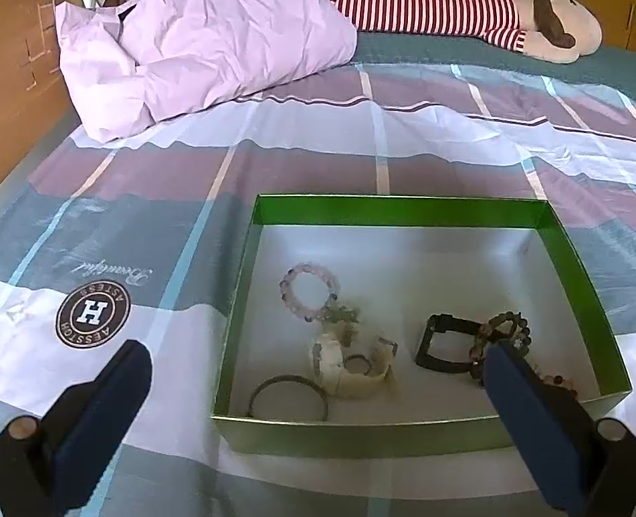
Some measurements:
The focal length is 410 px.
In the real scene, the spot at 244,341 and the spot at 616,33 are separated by 64.5 inches, point to point.
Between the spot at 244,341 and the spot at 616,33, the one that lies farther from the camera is the spot at 616,33.
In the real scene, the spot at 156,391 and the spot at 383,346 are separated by 7.2 inches, point to point.
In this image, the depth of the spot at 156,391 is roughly 11.8 inches.
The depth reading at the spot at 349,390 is 11.3 inches.
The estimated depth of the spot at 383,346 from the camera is 12.0 inches.
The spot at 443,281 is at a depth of 14.8 inches.
